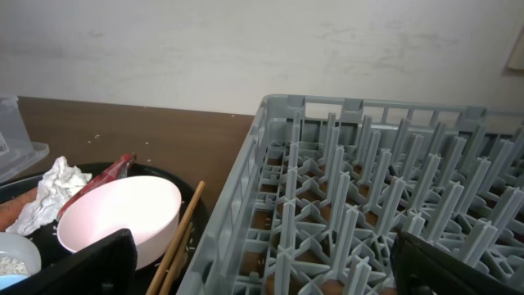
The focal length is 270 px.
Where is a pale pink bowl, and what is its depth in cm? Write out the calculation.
Pixel: (133, 203)
Endpoints: (73, 203), (175, 230)
Size in pixels = √((175 − 73)² + (230 − 203)²) = 106 px
Actual size ≈ 11.8 cm
Depth = focal length × actual size / size in pixels = 270 × 11.8 / 106 = 30.1 cm
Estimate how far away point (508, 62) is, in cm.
49.8
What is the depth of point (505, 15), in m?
0.467
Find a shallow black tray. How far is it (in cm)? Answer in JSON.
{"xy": [13, 188], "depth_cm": 37.1}
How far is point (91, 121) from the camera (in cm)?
61.1
